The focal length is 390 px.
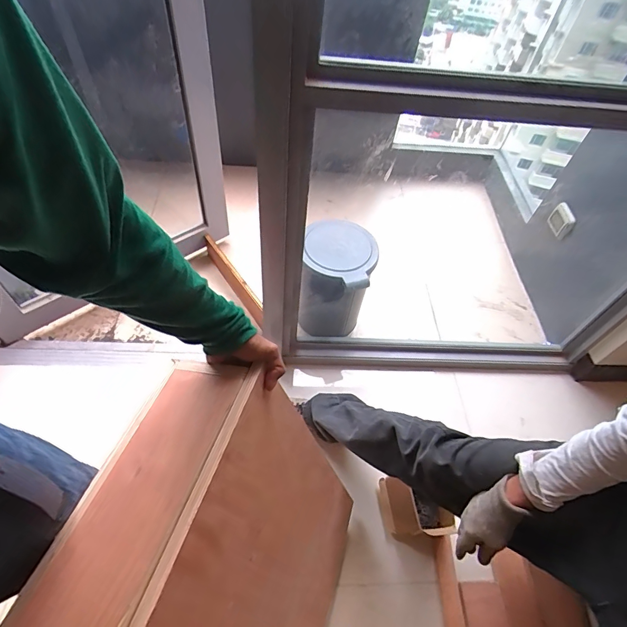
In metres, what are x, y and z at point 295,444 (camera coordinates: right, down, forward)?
(-0.031, 0.222, 0.668)

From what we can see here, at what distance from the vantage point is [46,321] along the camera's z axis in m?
1.28

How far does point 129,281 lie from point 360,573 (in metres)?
0.92

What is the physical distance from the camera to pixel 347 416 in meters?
1.00

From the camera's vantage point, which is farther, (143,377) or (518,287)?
(518,287)

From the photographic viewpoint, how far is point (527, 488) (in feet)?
2.05

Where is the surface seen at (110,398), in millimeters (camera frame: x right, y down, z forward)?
(-621, 260, 1198)

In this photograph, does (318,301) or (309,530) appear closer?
(309,530)

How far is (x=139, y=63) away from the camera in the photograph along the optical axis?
39.12 inches

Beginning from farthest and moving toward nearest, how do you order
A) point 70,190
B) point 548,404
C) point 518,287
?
point 518,287 → point 548,404 → point 70,190

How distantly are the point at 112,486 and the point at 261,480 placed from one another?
0.20 metres

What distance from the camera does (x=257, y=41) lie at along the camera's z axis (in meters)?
0.58

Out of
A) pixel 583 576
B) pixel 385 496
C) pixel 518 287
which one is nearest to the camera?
pixel 583 576

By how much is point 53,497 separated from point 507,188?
1.90 metres

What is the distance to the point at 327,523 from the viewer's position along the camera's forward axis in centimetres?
84.8

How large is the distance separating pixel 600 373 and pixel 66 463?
142.9 centimetres

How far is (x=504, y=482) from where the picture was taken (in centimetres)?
68.0

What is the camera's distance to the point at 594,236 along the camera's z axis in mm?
1051

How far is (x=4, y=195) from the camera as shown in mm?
251

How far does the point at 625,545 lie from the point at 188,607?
2.013 ft

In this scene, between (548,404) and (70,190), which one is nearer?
(70,190)

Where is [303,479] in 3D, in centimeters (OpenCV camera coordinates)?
(-1.9, 29.9, 70.8)

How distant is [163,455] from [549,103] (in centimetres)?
79.2
